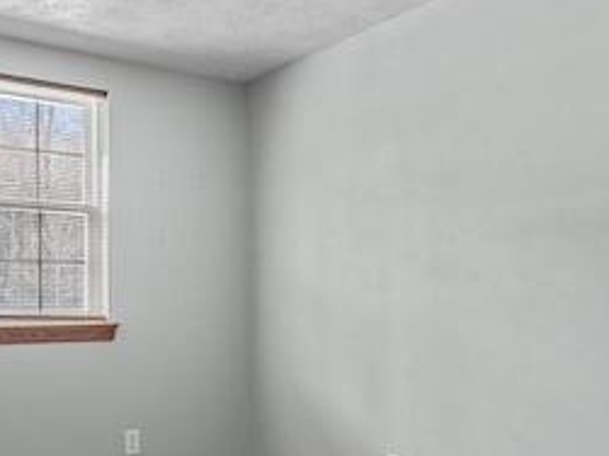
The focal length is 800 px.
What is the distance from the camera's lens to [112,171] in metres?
3.92

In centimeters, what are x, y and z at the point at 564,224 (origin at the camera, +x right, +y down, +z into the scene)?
(86, 0, 276)

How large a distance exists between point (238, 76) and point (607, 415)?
256 centimetres

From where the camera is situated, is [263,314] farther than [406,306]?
Yes

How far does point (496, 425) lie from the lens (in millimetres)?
2919

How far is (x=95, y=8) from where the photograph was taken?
3295mm

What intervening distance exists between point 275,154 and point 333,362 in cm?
114

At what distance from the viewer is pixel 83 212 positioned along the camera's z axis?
386 cm

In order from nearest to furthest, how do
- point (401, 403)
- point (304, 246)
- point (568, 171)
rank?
point (568, 171) < point (401, 403) < point (304, 246)

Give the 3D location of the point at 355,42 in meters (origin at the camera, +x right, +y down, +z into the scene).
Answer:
(0.22, -0.82, 3.68)

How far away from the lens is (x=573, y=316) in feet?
8.88

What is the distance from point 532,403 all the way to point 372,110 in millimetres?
1449

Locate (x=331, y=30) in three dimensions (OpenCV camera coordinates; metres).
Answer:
(0.11, -0.86, 3.62)

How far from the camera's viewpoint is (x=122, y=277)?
391cm

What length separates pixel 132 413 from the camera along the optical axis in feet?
12.6

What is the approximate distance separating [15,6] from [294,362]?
2.05 m

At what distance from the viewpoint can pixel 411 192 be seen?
336 centimetres

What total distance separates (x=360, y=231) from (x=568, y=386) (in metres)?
1.21

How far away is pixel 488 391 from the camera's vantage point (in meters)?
2.96

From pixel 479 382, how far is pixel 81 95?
2299mm

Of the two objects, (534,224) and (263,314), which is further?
(263,314)

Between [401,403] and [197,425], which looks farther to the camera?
[197,425]

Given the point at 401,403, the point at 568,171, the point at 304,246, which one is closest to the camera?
the point at 568,171
